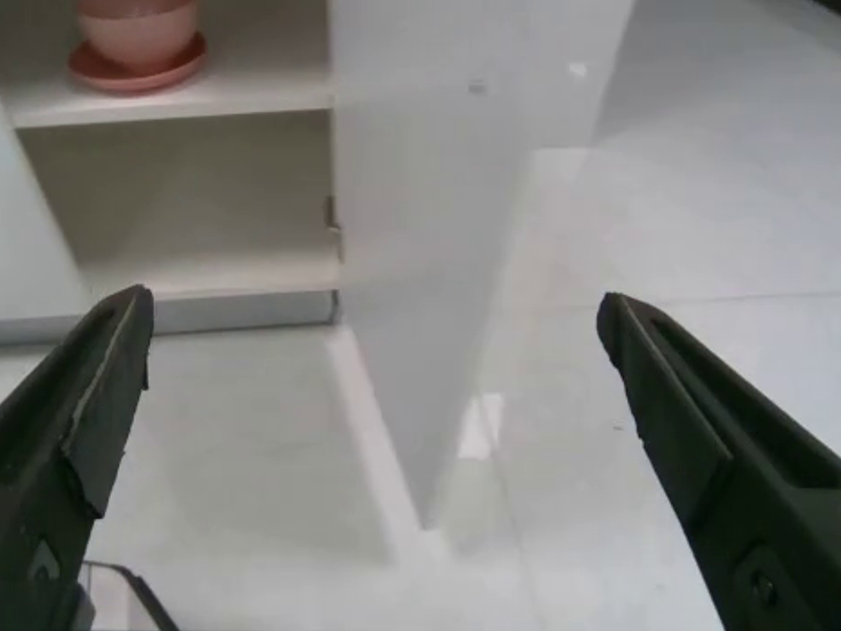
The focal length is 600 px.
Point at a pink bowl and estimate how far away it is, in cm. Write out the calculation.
Pixel: (140, 31)
Edge pixels: (85, 35), (194, 35)
Span in pixels = 194 - 85 = 109 px
Real span ~ 12.3 cm
Distance from the camera = focal length * real span / span in pixels = 600 * 12.3 / 109 = 67.7 cm
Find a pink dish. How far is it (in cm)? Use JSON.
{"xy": [111, 78], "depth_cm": 68.8}
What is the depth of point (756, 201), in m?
1.29
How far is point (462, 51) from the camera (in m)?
0.37
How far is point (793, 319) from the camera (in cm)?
105.5
